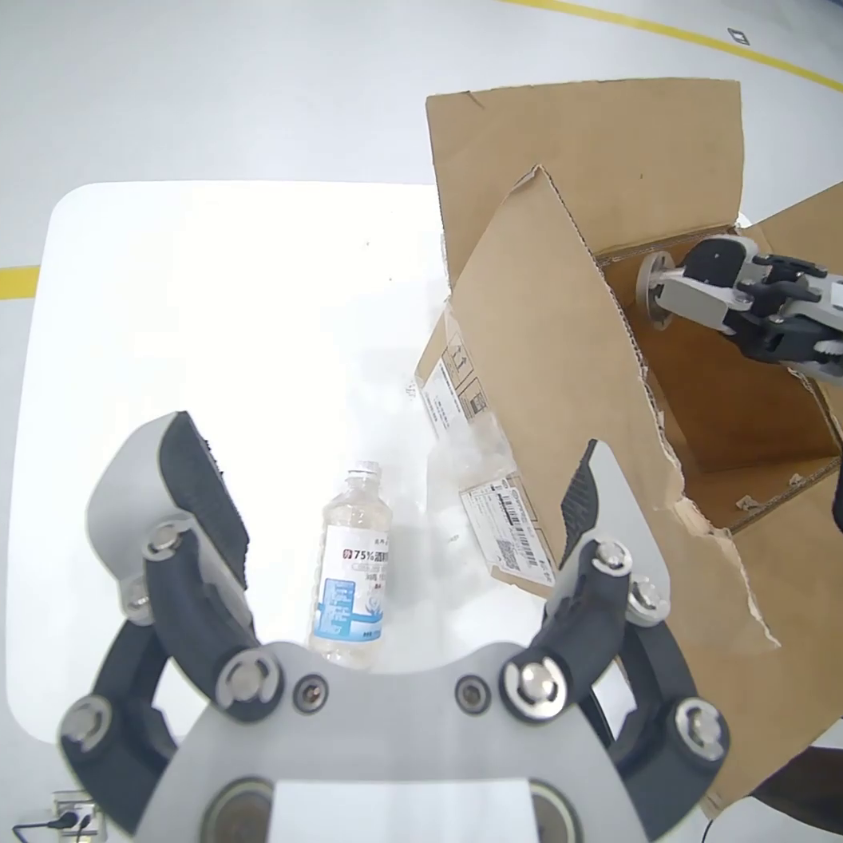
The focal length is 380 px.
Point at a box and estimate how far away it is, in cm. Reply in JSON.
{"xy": [588, 376], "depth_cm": 16.6}
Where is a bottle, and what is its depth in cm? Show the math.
Position in the image: (347, 613)
Opposite edges: (319, 560), (385, 567)
Span in the image = √((385 - 319)² + (567 - 560)²) = 66 px
Physical span ≈ 5.8 cm
Distance = focal length · physical span / span in the image = 380 · 5.8 / 66 = 33.4 cm
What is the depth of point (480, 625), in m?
0.381
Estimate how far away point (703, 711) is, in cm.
6.3
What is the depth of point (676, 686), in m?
0.069
